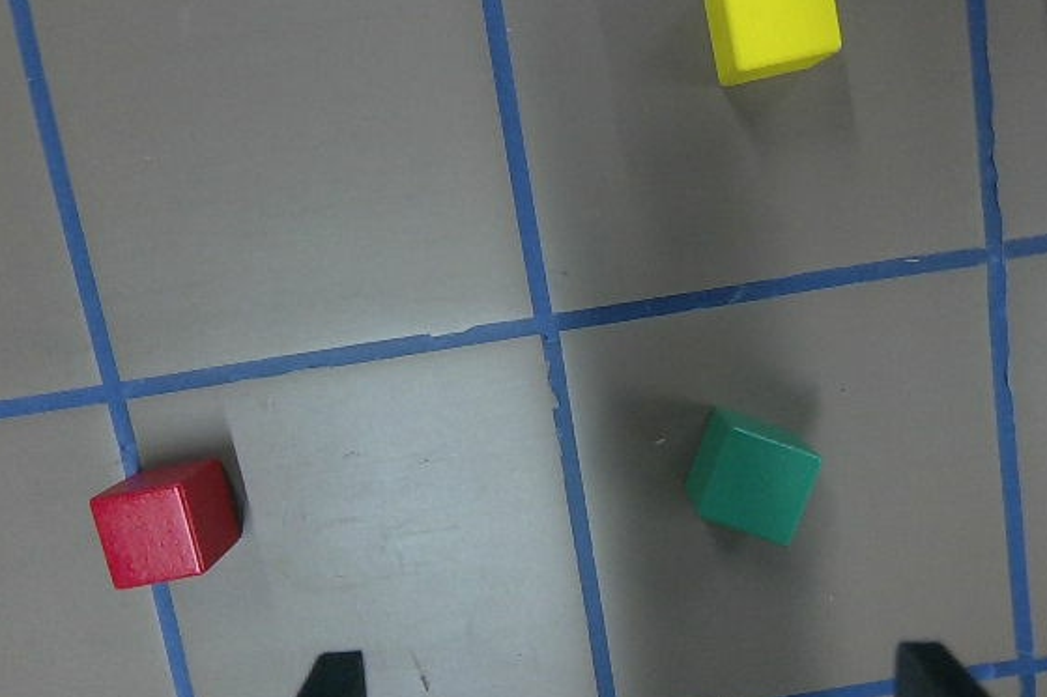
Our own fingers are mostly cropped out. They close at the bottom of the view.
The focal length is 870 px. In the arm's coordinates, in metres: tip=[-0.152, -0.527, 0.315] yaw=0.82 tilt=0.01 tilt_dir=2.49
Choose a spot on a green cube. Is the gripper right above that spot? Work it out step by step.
Green cube: pixel (752, 477)
Spot straight below the gripper: (584, 399)
Offset right in the picture ≈ 0.080 m
Offset up in the picture ≈ -0.032 m
Picture right, in the arm's axes = (cos(yaw), sin(yaw)) = (cos(0.82), sin(0.82)) = (0.682, 0.731)
Picture up, in the arm's axes = (-sin(yaw), cos(yaw)) = (-0.731, 0.682)
Move = offset right × picture right + offset up × picture up = 0.080 × (0.682, 0.731) + (-0.032) × (-0.731, 0.682) = (0.078, 0.037) m
New position = tip + move = (-0.152, -0.527) + (0.078, 0.037) = (-0.074, -0.490) m
Distance to move = √(0.078² + 0.037²) = 0.086 m
Lined up (within 0.02 m)? 0.086 ≥ 0.02, so no
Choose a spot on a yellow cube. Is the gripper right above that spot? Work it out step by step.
Yellow cube: pixel (769, 0)
Spot straight below the gripper: (584, 399)
Offset right in the picture ≈ 0.087 m
Offset up in the picture ≈ 0.191 m
Picture right, in the arm's axes = (cos(yaw), sin(yaw)) = (cos(0.82), sin(0.82)) = (0.682, 0.731)
Picture up, in the arm's axes = (-sin(yaw), cos(yaw)) = (-0.731, 0.682)
Move = offset right × picture right + offset up × picture up = 0.087 × (0.682, 0.731) + 0.191 × (-0.731, 0.682) = (-0.080, 0.194) m
New position = tip + move = (-0.152, -0.527) + (-0.080, 0.194) = (-0.232, -0.333) m
Distance to move = √((-0.080)² + 0.194²) = 0.210 m
Lined up (within 0.02 m)? 0.210 ≥ 0.02, so no
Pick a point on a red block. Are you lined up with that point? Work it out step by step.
Red block: pixel (167, 520)
Spot straight below the gripper: (584, 399)
Offset right in the picture ≈ -0.210 m
Offset up in the picture ≈ -0.048 m
Picture right, in the arm's axes = (cos(yaw), sin(yaw)) = (cos(0.82), sin(0.82)) = (0.682, 0.731)
Picture up, in the arm's axes = (-sin(yaw), cos(yaw)) = (-0.731, 0.682)
Move = offset right × picture right + offset up × picture up = -0.210 × (0.682, 0.731) + (-0.048) × (-0.731, 0.682) = (-0.108, -0.186) m
New position = tip + move = (-0.152, -0.527) + (-0.108, -0.186) = (-0.260, -0.713) m
Distance to move = √((-0.108)² + (-0.186)²) = 0.215 m
Lined up (within 0.02 m)? 0.215 ≥ 0.02, so no
